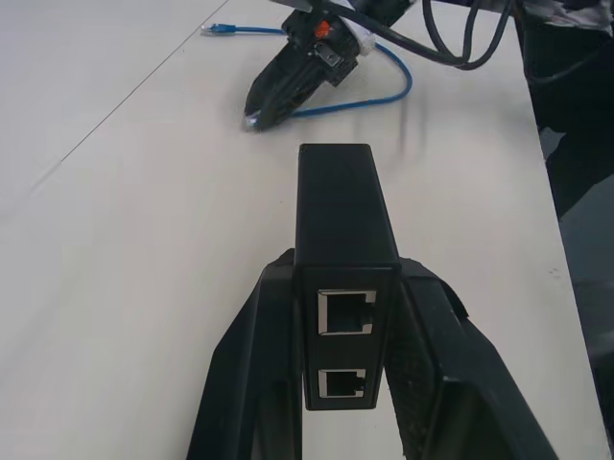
Compute the depth of the spot at 517,268 in camera coordinates. Reply in plain English.

Judging by eye, the spot at 517,268 is 246 millimetres from the camera.

What depth does the camera see the spot at 312,309 at? Reply in plain English.

The z-distance from the camera to the spot at 312,309 is 77 millimetres.

Seen from the camera, which is farther off, the spot at 552,220 or the spot at 564,378? Reply in plain English.

When the spot at 552,220 and the spot at 564,378 are compared by camera distance, the farther is the spot at 552,220.

